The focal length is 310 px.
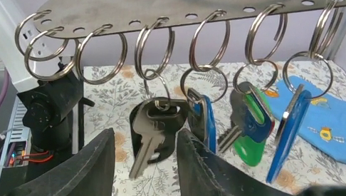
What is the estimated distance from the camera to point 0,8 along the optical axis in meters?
0.38

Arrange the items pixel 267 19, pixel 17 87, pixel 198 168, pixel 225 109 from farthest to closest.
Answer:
1. pixel 267 19
2. pixel 225 109
3. pixel 17 87
4. pixel 198 168

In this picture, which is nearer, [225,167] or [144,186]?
[225,167]

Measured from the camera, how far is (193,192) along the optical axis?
9.5cm

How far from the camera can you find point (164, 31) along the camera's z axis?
2.547 ft

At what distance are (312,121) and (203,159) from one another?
24.64 inches

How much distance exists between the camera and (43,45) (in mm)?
435

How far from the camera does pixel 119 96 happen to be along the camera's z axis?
669 millimetres

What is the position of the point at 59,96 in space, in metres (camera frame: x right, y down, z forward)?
(-0.168, -0.003, 0.442)

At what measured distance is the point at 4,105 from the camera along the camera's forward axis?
1.962 feet

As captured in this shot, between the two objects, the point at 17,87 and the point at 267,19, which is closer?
the point at 17,87

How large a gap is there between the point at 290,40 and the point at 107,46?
0.51m

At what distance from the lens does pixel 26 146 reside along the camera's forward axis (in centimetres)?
52.3

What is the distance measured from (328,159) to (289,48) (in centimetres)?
39.8

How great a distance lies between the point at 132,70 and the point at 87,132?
9.37 inches

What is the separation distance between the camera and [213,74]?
78.9cm

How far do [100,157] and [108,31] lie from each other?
1.72 inches

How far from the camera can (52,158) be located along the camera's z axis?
501mm

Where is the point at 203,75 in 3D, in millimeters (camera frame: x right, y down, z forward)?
(75, -57, 780)

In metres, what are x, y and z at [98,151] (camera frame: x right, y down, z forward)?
(-0.027, 0.019, 0.109)

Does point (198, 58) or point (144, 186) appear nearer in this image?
point (144, 186)

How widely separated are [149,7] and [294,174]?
520 millimetres

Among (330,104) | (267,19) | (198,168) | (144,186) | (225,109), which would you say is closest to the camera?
(198,168)
